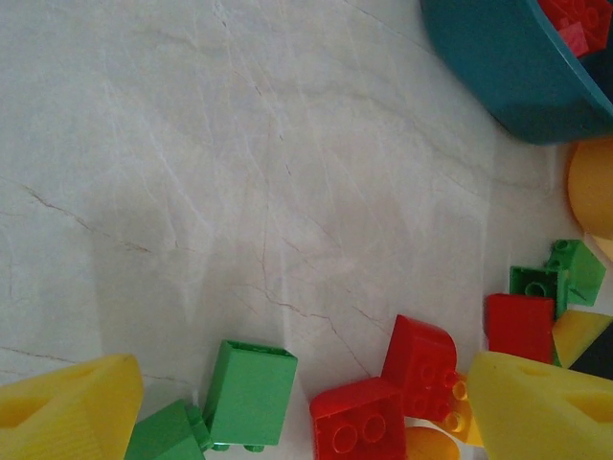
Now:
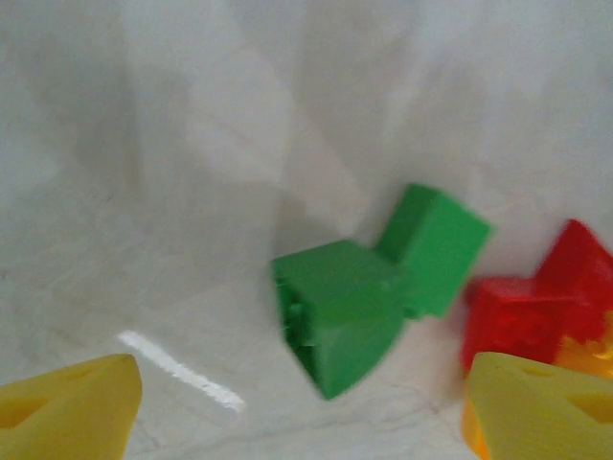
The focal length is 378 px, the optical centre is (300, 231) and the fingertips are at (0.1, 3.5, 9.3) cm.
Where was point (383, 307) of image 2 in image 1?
out of view
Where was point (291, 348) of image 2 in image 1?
out of view
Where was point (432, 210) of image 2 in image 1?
[229, 364]
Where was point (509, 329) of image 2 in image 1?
[341, 436]
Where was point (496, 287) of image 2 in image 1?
[317, 404]
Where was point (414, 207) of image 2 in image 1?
[222, 363]
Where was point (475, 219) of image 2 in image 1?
[274, 357]
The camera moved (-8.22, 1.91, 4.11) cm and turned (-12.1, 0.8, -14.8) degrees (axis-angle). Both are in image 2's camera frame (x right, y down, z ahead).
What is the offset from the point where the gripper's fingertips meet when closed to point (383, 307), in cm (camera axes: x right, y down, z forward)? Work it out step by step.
In image 1: out of view, so can't triangulate
Estimated depth ≈ 10.1 cm
Right of the camera = (x - centre x) * depth / focal length = (383 - 300) * 10.1 / 378 = 2.2 cm
Down from the camera = (y - centre y) * depth / focal length = (307 - 231) * 10.1 / 378 = 2.0 cm
Offset = (right, down, depth) - fingertips = (2.2, 2.0, 10.1) - (0.1, 3.5, 9.3) = (2.1, -1.5, 0.8) cm
Between the fingers? maybe
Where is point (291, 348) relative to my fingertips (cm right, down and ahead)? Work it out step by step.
In image 1: out of view, so can't triangulate
Estimated depth ≈ 11.5 cm
Right of the camera = (x - centre x) * depth / focal length = (291 - 300) * 11.5 / 378 = -0.3 cm
Down from the camera = (y - centre y) * depth / focal length = (348 - 231) * 11.5 / 378 = 3.6 cm
Offset = (right, down, depth) - fingertips = (-0.3, 3.6, 11.5) - (0.1, 3.5, 9.3) = (-0.4, 0.1, 2.2) cm
Between the fingers? no
